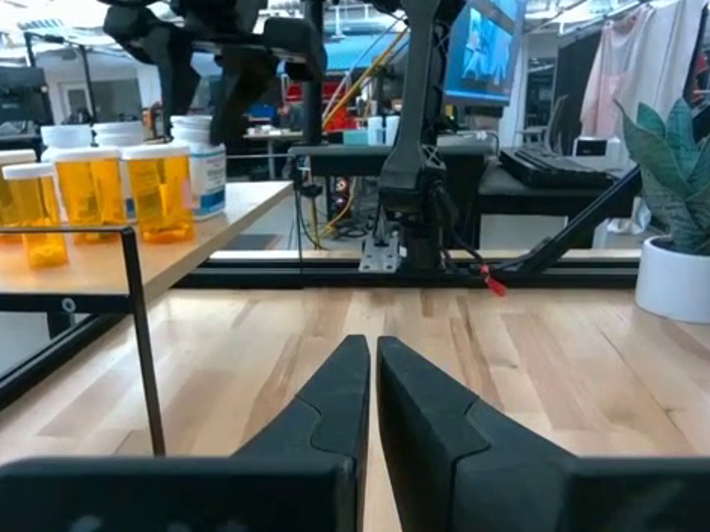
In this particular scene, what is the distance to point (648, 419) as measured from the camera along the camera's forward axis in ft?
1.238

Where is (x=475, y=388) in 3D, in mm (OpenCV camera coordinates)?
(102, 105, 423)

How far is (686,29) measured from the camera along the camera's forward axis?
11.189 ft

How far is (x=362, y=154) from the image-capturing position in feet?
3.408

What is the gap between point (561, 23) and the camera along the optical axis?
4.401 meters

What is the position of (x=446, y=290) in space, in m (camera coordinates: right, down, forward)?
(0.118, 0.032, 0.645)

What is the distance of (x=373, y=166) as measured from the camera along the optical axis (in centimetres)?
106.2

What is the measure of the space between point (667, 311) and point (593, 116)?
160.87 inches

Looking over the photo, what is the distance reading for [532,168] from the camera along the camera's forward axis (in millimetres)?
1016

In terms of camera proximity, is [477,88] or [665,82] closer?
[477,88]

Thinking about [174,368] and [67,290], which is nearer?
[67,290]

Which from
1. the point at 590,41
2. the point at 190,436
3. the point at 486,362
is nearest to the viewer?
the point at 190,436

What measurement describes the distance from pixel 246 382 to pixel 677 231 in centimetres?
47.9

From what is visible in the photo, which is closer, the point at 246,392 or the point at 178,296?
the point at 246,392

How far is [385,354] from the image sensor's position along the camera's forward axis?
94 millimetres

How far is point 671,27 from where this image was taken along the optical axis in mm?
3424

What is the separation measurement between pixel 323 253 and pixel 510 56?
0.859 metres

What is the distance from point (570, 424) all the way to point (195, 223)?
1.092 ft

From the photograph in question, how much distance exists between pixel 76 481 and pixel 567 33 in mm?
5207

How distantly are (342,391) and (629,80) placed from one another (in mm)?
4242

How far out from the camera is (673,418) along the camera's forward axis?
1.244 ft

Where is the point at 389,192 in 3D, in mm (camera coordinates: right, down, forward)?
(42, -92, 614)

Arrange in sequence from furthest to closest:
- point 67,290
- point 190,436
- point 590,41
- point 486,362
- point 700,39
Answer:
1. point 590,41
2. point 700,39
3. point 486,362
4. point 190,436
5. point 67,290
